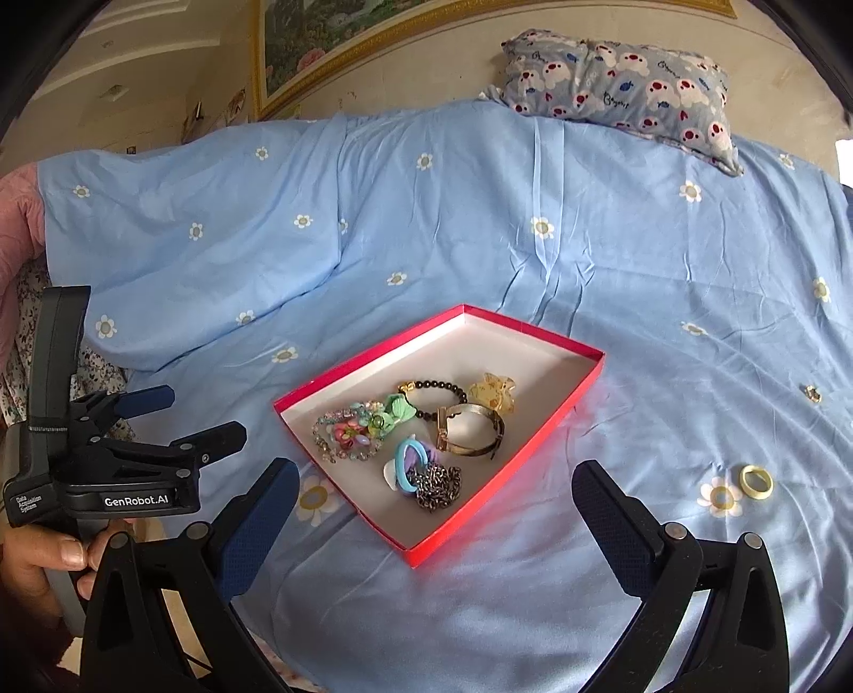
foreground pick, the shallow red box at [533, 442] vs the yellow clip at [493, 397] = shallow red box
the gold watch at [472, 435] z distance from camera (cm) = 28
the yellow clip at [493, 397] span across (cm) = 4
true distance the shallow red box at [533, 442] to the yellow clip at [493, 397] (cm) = 7
